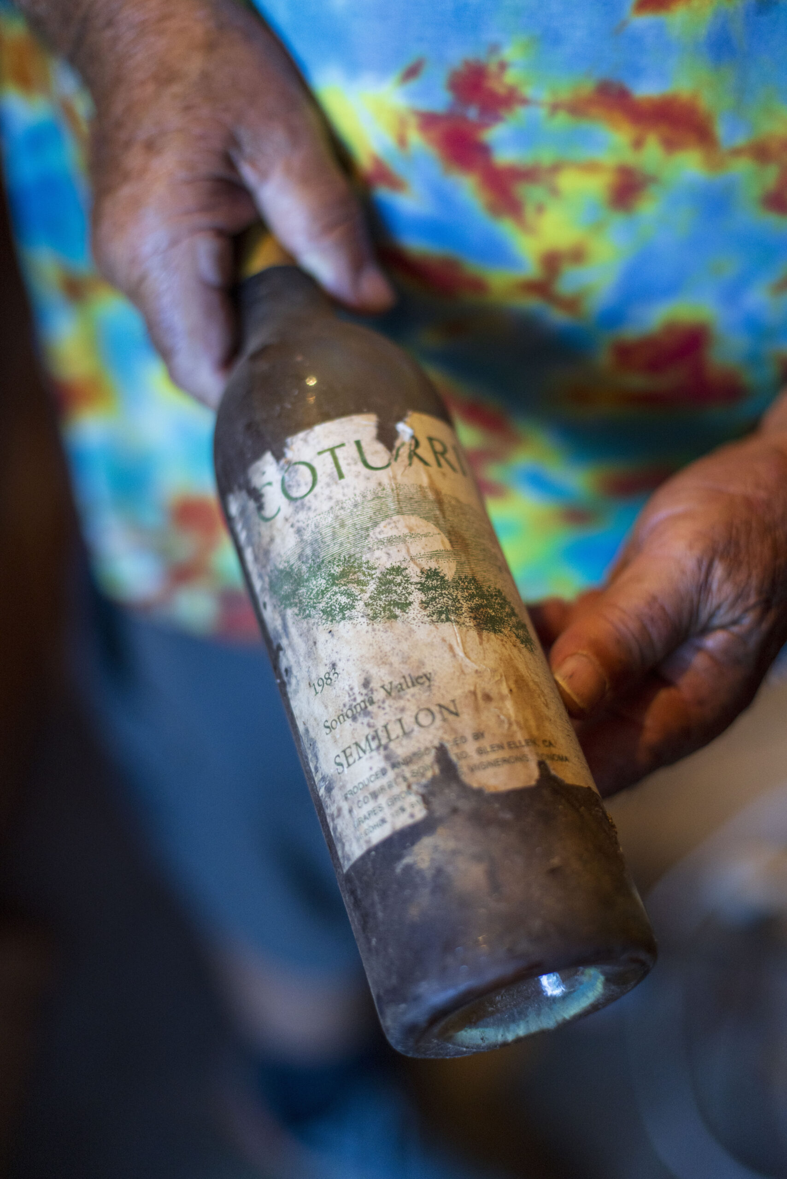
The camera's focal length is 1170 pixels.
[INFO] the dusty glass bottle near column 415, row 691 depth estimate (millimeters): 329
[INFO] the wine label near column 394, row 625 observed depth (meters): 0.337
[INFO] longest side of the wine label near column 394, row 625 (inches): 4.6
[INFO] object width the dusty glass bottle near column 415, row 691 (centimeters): 8.0
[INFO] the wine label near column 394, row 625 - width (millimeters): 74
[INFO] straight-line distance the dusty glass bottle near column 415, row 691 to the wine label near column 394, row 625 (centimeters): 2.1
